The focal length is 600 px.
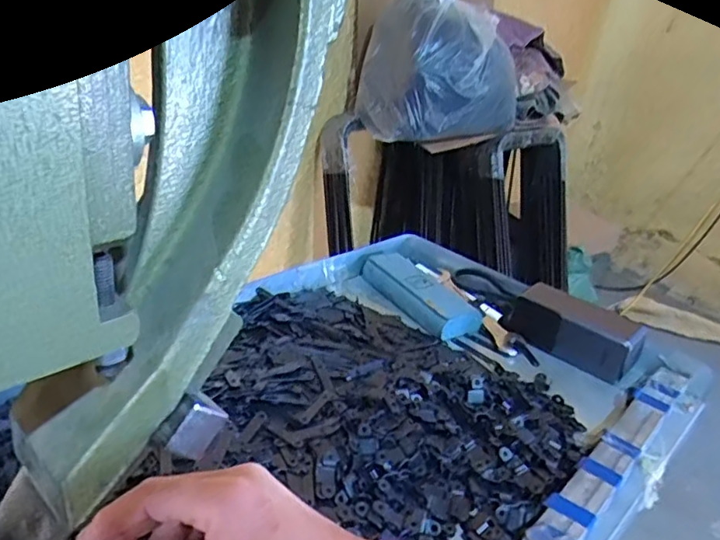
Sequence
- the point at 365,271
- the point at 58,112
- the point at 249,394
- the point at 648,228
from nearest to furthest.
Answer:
the point at 58,112
the point at 249,394
the point at 365,271
the point at 648,228

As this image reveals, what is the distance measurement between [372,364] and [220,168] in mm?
379

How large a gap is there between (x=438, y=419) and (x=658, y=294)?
2.262 meters

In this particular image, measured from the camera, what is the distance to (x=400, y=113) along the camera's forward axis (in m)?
1.381

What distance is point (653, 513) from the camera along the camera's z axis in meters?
1.485

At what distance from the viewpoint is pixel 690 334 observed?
7.468ft

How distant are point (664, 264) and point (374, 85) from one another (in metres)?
1.716

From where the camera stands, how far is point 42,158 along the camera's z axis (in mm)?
153

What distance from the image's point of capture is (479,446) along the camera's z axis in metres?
0.491

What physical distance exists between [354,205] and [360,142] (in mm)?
180

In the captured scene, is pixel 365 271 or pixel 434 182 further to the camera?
pixel 434 182

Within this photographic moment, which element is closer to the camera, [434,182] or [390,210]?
[434,182]

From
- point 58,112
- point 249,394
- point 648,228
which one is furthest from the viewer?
point 648,228

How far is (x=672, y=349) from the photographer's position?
2.281 metres

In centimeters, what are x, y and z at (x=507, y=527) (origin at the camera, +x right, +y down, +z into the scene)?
(10.5, 18.5, 43.0)

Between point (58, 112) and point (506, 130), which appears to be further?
point (506, 130)

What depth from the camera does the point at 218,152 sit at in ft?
0.729

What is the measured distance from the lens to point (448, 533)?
0.417m

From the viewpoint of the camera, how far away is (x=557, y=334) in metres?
0.636

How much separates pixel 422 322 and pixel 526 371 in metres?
0.121

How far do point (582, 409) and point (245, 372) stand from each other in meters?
0.319

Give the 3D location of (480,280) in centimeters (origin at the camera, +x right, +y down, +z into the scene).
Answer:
(14.8, 1.3, 74.4)

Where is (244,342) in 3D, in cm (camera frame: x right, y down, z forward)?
(-11.0, 6.9, 57.1)
